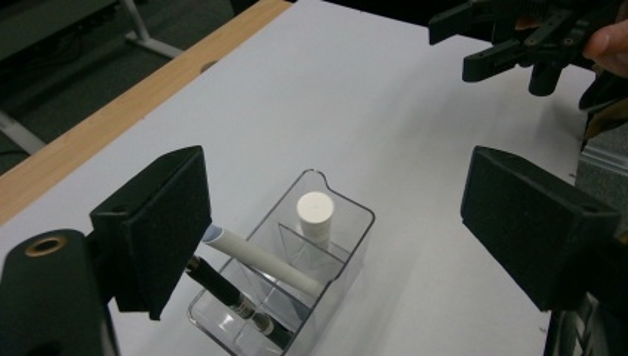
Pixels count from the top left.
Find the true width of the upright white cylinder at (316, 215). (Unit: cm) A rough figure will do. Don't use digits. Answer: two centimetres
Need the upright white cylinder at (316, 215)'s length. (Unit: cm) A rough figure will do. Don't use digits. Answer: four centimetres
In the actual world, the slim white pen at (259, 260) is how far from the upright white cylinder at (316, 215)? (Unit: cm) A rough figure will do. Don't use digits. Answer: five centimetres
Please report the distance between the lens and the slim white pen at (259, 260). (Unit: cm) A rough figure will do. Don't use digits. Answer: twenty centimetres
